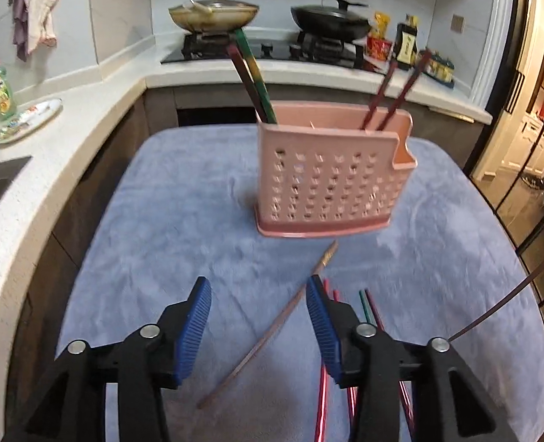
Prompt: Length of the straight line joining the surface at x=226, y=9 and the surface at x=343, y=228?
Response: roughly 0.737 m

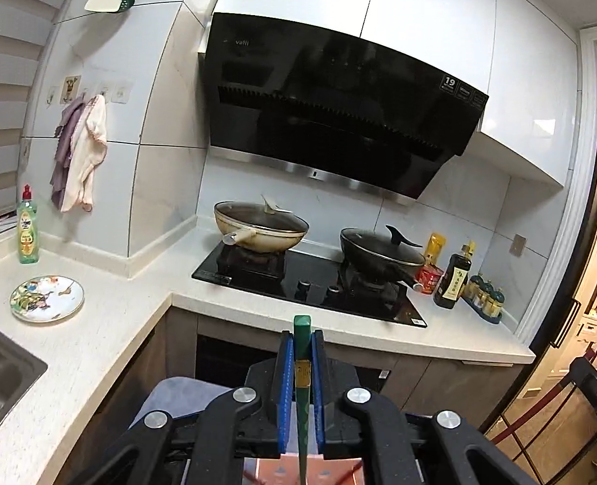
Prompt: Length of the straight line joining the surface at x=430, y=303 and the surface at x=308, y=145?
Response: roughly 0.787 m

